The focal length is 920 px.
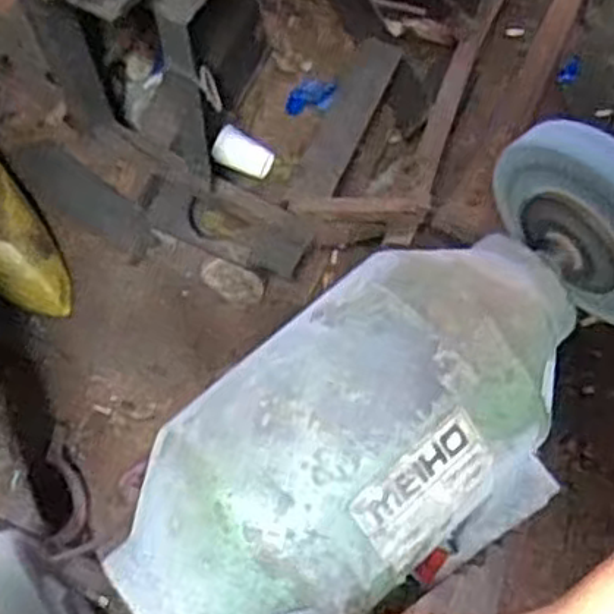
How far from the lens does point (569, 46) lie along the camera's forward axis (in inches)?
71.58

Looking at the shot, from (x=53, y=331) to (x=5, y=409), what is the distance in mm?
155

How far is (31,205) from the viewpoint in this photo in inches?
66.80

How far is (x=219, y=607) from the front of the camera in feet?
1.341

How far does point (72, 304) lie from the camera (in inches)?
63.68

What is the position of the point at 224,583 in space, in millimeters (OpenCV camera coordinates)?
(-35, 118, 403)

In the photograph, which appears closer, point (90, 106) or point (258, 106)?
point (90, 106)

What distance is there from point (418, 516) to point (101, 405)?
3.865 feet

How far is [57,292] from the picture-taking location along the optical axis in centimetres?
160.5

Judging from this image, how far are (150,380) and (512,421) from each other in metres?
1.175

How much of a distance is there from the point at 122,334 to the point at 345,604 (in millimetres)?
1245

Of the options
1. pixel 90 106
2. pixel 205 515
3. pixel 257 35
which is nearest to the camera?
pixel 205 515

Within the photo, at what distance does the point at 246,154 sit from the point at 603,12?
0.745 metres

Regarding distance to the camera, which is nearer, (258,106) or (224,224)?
(224,224)

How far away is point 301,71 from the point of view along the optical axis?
71.46 inches

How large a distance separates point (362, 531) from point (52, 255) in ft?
4.368

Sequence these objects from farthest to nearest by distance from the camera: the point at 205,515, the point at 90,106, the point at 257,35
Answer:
the point at 257,35 → the point at 90,106 → the point at 205,515

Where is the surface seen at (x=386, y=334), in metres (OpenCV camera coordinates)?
(0.036, 0.012, 0.422)

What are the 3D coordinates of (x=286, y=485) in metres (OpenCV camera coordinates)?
(-0.009, 0.076, 0.399)

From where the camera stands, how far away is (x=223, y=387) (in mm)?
436

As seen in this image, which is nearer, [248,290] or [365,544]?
[365,544]

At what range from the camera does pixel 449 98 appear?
5.332 ft

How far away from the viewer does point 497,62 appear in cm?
182.0
